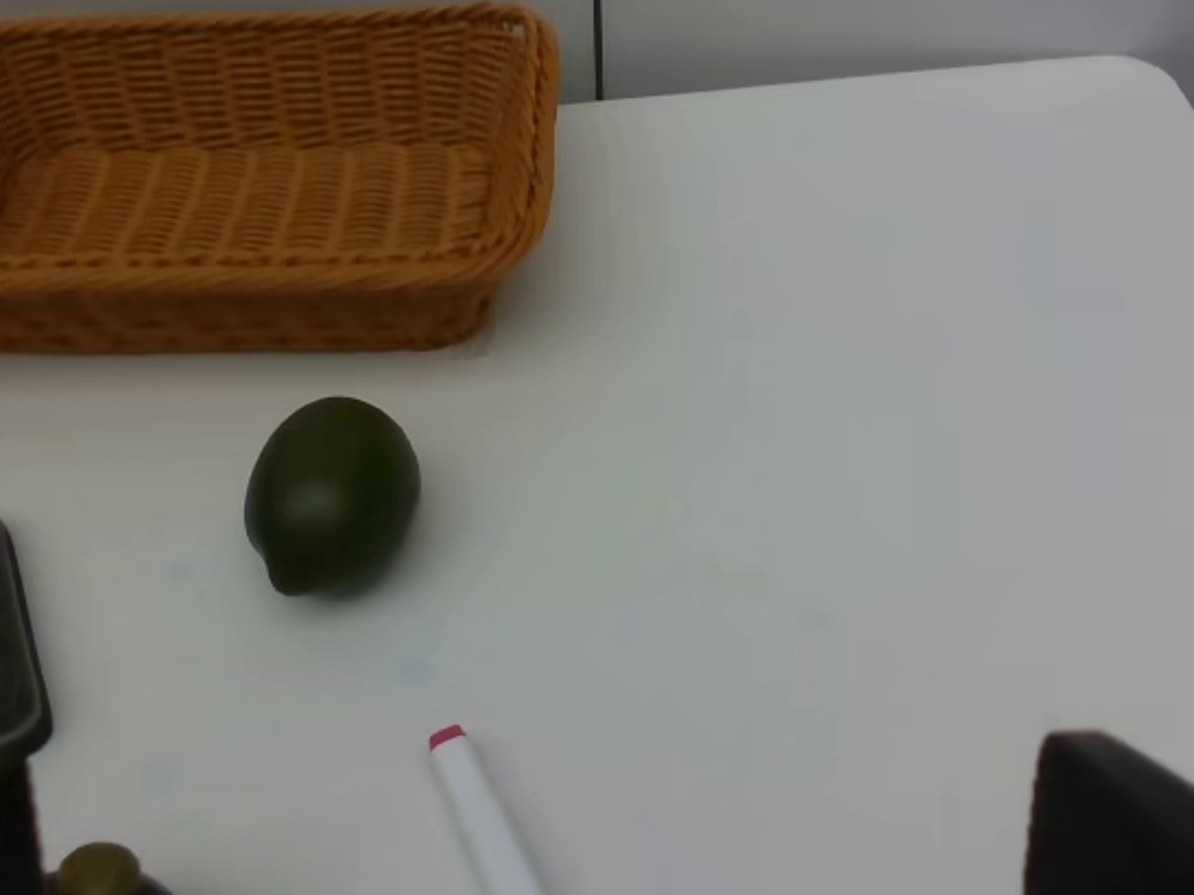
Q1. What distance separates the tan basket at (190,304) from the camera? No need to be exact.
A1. The tan basket at (190,304) sits about 21 in away.

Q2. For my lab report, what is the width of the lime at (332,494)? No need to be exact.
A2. Approximately 2 in.

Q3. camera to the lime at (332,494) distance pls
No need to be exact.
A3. 17 in or so.

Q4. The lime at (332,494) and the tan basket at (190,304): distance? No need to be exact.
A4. Roughly 5 in.

